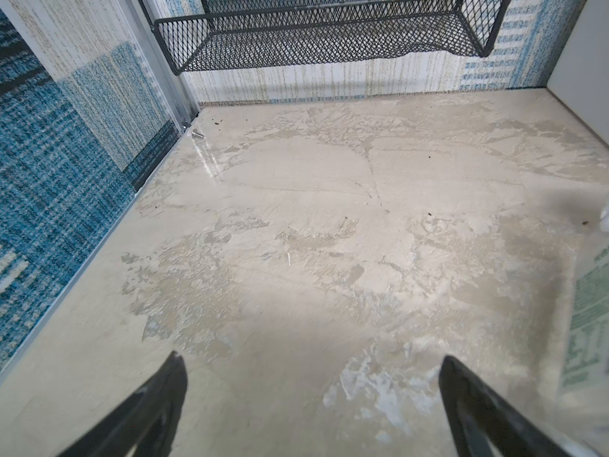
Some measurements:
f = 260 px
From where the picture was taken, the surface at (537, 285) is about 6.8 inches away.
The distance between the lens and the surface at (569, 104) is 11.2 inches.
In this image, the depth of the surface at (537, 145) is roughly 10.2 inches.
